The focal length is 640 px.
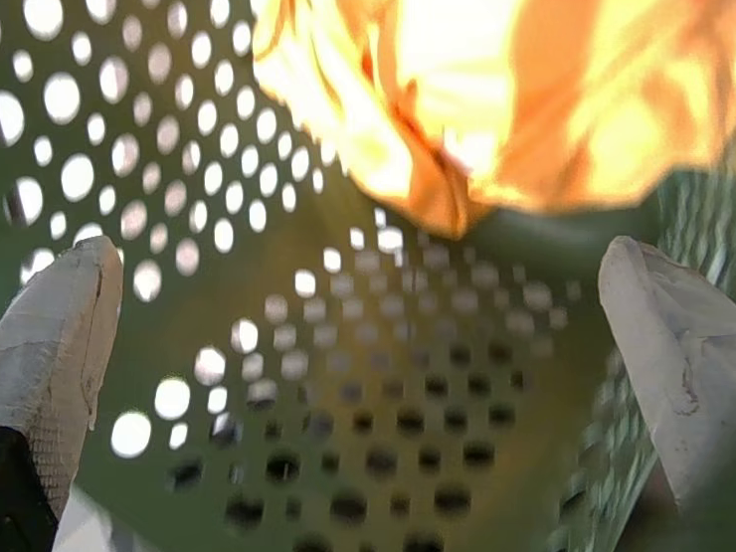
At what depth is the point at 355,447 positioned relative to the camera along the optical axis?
0.314 m

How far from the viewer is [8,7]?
0.233 metres

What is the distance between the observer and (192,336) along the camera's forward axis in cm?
34.2

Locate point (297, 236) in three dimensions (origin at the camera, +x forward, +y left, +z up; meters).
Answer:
(0.404, 0.044, 0.025)

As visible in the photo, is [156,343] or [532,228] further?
[532,228]

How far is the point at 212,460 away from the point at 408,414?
4.03 inches

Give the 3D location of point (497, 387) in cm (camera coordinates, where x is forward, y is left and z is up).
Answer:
(35.3, -7.0, -6.0)

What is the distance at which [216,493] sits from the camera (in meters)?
0.285

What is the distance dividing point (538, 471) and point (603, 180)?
0.139 m

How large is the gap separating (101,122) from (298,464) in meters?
0.181

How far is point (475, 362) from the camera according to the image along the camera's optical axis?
1.201 feet

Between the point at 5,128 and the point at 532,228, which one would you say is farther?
the point at 532,228

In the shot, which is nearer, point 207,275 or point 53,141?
point 53,141

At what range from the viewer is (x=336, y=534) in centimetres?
27.7

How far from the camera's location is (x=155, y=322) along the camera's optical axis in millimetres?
333

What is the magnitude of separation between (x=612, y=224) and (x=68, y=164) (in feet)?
1.064

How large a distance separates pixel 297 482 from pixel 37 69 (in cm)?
20.9

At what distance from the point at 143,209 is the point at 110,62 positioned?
0.236 ft

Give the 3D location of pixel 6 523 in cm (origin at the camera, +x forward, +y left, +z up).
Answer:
(7.6, 4.5, -3.1)

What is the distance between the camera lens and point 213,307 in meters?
0.356

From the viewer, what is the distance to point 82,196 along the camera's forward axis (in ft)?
0.891
